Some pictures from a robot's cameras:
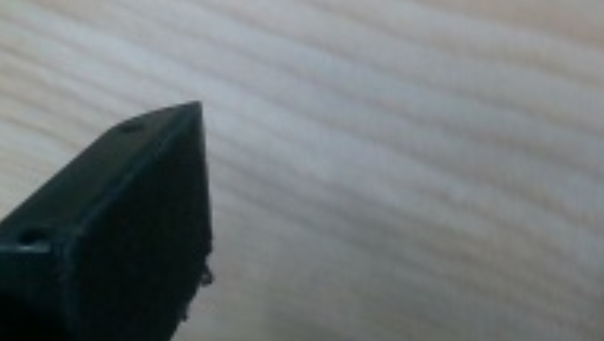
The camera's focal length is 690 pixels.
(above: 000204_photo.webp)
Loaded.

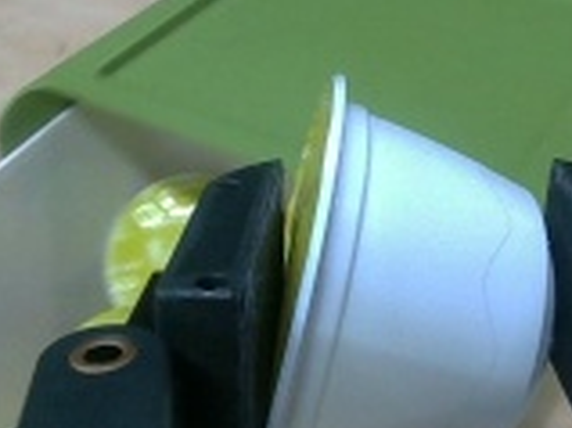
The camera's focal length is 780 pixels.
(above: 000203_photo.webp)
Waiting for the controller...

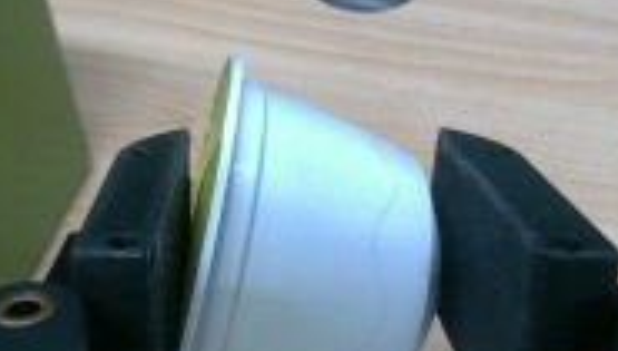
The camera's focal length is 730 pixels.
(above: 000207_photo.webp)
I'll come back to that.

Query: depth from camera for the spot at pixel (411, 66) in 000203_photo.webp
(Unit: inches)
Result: The spot at pixel (411, 66) in 000203_photo.webp appears at a camera distance of 8.0 inches.
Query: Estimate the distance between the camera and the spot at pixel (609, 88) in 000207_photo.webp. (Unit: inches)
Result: The spot at pixel (609, 88) in 000207_photo.webp is at a depth of 10.7 inches.
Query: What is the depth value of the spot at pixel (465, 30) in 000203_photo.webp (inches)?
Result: Along the camera's viewing axis, the spot at pixel (465, 30) in 000203_photo.webp is 8.4 inches out.
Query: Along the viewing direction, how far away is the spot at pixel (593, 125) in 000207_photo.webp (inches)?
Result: The spot at pixel (593, 125) in 000207_photo.webp lies at roughly 10.2 inches from the camera.
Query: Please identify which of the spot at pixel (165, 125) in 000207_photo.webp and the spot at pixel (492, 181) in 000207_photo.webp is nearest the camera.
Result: Between the spot at pixel (165, 125) in 000207_photo.webp and the spot at pixel (492, 181) in 000207_photo.webp, the one closer to the camera is the spot at pixel (492, 181) in 000207_photo.webp.
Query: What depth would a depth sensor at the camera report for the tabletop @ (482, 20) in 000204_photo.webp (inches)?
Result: The tabletop @ (482, 20) in 000204_photo.webp sits 5.4 inches from the camera.
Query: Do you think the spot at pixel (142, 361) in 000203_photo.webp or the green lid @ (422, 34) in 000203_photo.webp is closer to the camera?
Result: Between the spot at pixel (142, 361) in 000203_photo.webp and the green lid @ (422, 34) in 000203_photo.webp, the lens is nearest to the spot at pixel (142, 361) in 000203_photo.webp.
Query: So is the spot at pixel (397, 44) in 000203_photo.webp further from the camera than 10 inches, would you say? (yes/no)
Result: no
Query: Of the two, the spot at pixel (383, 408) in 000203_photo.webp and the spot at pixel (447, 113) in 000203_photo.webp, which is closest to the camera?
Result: Of the spot at pixel (383, 408) in 000203_photo.webp and the spot at pixel (447, 113) in 000203_photo.webp, the one in front from the camera's view is the spot at pixel (383, 408) in 000203_photo.webp.
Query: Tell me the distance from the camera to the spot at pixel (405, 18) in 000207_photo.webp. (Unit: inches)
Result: The camera's distance to the spot at pixel (405, 18) in 000207_photo.webp comes out to 11.7 inches.
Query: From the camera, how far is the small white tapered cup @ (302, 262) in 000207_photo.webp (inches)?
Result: The range from the camera to the small white tapered cup @ (302, 262) in 000207_photo.webp is 3.2 inches.
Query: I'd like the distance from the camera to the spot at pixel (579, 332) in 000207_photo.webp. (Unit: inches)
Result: Measured from the camera, the spot at pixel (579, 332) in 000207_photo.webp is 3.0 inches away.
